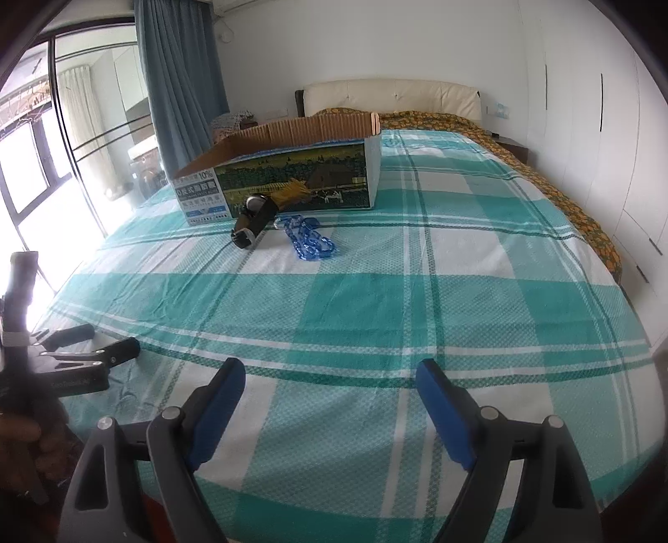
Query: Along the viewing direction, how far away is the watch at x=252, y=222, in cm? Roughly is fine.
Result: 25 cm
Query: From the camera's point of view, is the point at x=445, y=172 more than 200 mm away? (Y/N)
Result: Y
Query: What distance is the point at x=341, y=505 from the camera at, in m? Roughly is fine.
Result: 0.09 m
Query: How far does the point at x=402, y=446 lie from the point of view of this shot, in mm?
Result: 110 mm
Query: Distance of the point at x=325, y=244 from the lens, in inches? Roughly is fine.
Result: 9 in
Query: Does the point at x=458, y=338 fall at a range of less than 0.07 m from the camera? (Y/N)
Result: N
